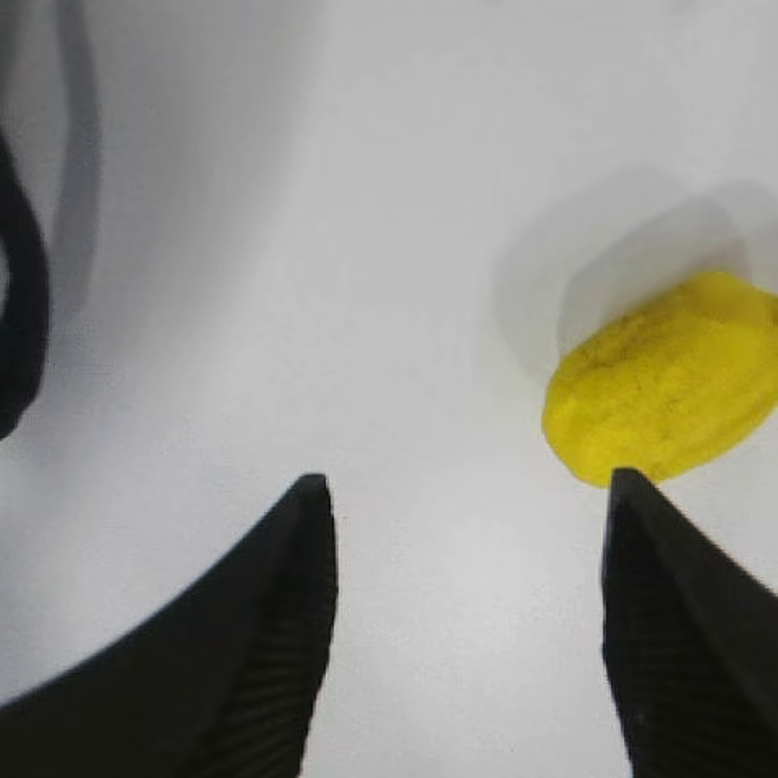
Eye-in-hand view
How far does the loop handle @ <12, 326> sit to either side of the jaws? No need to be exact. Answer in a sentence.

The lateral offset of the loop handle @ <12, 326> from the gripper fingertips is 15 cm to the left.

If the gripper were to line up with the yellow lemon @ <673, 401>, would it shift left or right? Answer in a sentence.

The yellow lemon @ <673, 401> lies to the gripper's right.

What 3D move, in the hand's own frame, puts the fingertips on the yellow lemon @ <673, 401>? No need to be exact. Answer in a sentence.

In the end effector's frame, the offset from the fingertips to the yellow lemon @ <673, 401> is 5 cm to the right, 2 cm down and 8 cm forward.

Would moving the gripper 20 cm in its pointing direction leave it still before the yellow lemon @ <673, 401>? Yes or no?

no

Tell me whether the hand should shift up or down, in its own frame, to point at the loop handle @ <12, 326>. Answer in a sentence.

For pointing at the loop handle @ <12, 326>, the required vertical shift in the gripper's own frame is down.

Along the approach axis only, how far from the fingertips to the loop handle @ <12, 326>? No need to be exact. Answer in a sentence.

The fingertips would draw even with the loop handle @ <12, 326> after a forward move of 16 cm.

